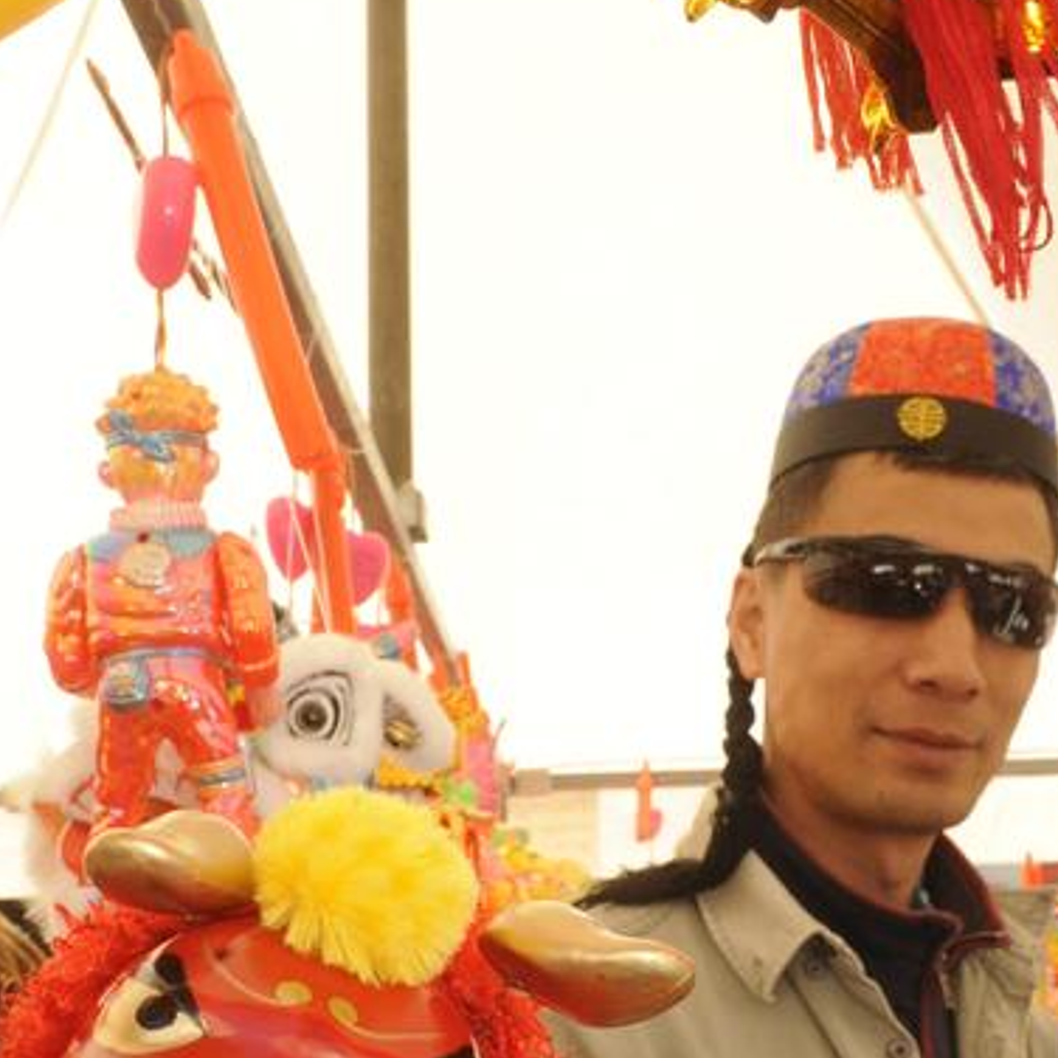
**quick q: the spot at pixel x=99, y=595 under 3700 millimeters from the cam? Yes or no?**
yes

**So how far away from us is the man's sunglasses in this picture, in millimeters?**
1180 millimeters

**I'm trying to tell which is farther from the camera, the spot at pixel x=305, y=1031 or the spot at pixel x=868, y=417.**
the spot at pixel x=868, y=417

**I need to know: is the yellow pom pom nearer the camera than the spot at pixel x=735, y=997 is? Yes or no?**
yes

